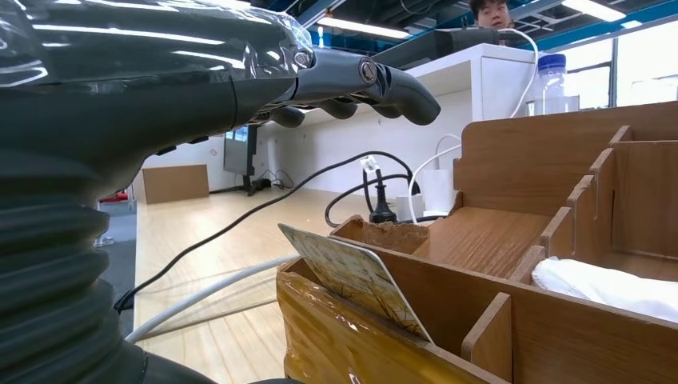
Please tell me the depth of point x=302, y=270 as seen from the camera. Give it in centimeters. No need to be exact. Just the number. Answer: 16
